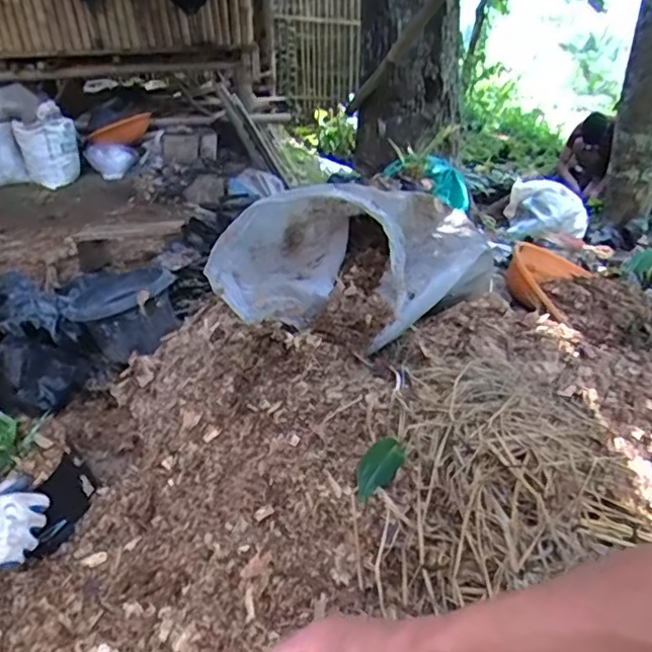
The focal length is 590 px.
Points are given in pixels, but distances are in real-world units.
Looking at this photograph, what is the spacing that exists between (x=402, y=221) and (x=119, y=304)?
2.093 ft

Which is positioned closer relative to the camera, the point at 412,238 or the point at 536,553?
the point at 536,553

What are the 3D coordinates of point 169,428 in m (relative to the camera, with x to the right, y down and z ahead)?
(-0.285, 0.187, 1.077)

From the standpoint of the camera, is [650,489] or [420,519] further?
[650,489]

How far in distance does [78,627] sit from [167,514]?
19.9 cm

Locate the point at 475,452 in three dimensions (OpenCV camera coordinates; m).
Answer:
(0.192, 0.162, 0.759)

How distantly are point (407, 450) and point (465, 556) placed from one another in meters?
0.140

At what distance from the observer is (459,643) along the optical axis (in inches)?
16.58

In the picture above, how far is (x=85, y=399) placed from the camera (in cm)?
129.2

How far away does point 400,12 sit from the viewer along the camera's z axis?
2472 millimetres

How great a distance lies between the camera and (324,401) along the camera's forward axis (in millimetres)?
786

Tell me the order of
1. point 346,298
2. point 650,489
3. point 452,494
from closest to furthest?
point 452,494, point 650,489, point 346,298

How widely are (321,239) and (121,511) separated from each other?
2.344 feet

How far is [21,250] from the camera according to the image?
7.596ft

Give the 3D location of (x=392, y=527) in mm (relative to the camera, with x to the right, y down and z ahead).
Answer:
(76, 231, 676)

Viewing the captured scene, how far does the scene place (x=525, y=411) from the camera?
81.7cm

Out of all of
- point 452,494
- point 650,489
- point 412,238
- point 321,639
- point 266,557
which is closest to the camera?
point 321,639

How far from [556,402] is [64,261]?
71.04 inches

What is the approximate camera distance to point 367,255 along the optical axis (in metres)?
1.335

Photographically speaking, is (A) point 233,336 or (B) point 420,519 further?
(A) point 233,336

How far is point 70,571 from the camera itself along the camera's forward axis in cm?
88.2

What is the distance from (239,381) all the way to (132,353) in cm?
45.3

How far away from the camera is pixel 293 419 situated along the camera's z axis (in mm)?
761
